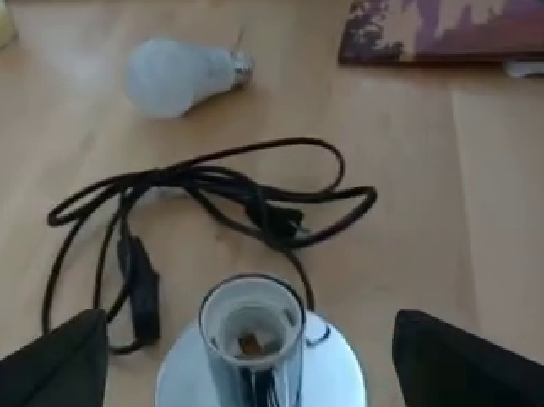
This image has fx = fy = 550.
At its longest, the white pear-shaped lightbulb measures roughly 0.10 m.
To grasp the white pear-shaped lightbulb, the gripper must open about 0.05 m.
